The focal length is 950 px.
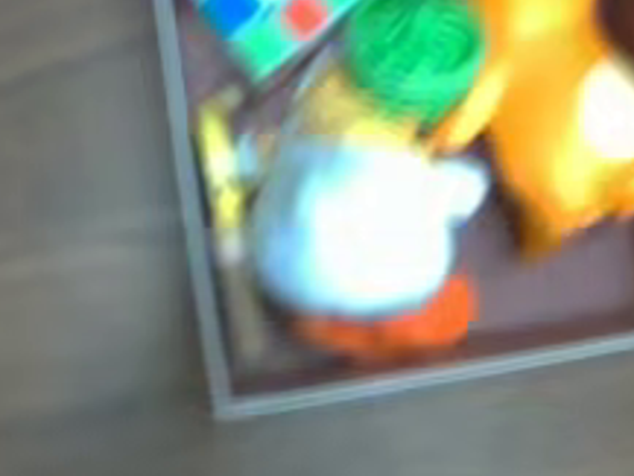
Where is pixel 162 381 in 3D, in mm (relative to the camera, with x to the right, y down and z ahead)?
(-63, 59, 399)

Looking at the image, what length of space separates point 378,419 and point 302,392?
9.0 cm

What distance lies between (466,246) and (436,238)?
0.06m

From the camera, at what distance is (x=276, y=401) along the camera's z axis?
1.051ft

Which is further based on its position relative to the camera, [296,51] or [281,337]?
[281,337]

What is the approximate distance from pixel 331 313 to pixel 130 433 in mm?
112

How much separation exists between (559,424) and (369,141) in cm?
16.0

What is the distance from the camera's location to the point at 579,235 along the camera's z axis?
41.2 cm

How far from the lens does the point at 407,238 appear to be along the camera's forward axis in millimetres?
341

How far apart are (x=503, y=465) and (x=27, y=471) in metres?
0.20

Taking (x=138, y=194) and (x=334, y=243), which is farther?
(x=138, y=194)

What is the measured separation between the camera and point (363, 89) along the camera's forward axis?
0.34 meters

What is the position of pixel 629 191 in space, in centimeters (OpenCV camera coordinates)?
(11.7, -1.8, 34.9)

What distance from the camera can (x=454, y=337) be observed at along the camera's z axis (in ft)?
1.23

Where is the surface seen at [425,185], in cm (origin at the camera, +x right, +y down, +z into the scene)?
(4.0, -1.9, 34.5)

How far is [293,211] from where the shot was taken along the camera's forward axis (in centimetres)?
33.1

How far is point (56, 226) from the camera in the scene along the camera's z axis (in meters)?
0.40

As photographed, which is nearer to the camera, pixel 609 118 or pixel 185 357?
pixel 609 118

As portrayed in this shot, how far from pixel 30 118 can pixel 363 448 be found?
19.5cm

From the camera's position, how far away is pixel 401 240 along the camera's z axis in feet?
1.11

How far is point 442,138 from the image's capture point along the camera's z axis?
359 millimetres
